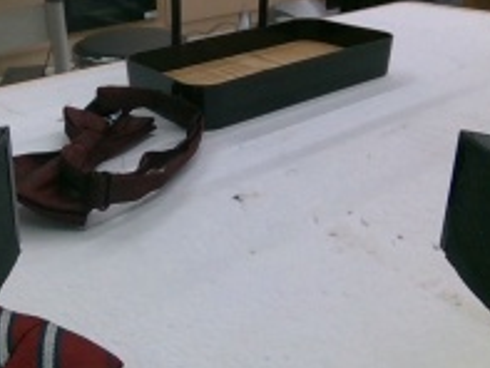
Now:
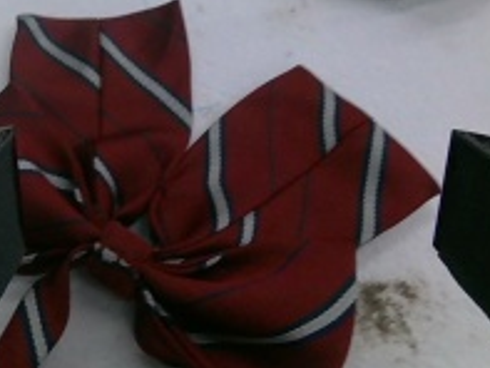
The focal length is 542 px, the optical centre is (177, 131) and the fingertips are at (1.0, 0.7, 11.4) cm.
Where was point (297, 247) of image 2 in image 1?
out of view
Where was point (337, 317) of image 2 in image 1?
out of view
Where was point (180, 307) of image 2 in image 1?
out of view
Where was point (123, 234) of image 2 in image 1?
out of view
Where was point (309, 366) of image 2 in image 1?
out of view
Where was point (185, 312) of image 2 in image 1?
out of view
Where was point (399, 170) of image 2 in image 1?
[75, 356]
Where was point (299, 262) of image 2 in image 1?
out of view
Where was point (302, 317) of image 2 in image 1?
out of view
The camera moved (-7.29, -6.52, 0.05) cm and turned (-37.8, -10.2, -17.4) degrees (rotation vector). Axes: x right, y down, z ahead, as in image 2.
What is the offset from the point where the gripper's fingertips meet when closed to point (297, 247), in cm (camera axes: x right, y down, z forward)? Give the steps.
Same point in image 1: out of view, so can't triangulate
Depth by eye ≈ 15.8 cm
Right of the camera = (x − centre x) × depth / focal length = (297 − 177) × 15.8 / 542 = 3.5 cm
Down from the camera = (y − centre y) × depth / focal length = (247 − 131) × 15.8 / 542 = 3.4 cm
Offset = (right, down, depth) − fingertips = (3.5, 3.4, 15.8) − (1.0, 0.7, 11.4) = (2.5, 2.7, 4.4) cm
Between the fingers? no
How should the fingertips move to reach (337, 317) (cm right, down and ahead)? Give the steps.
Same point in image 1: out of view, so can't triangulate
Depth by eye ≈ 14.4 cm
Right of the camera = (x − centre x) × depth / focal length = (337 − 177) × 14.4 / 542 = 4.3 cm
Down from the camera = (y − centre y) × depth / focal length = (317 − 131) × 14.4 / 542 = 4.9 cm
Offset = (right, down, depth) − fingertips = (4.3, 4.9, 14.4) − (1.0, 0.7, 11.4) = (3.3, 4.2, 3.0) cm
Between the fingers? no
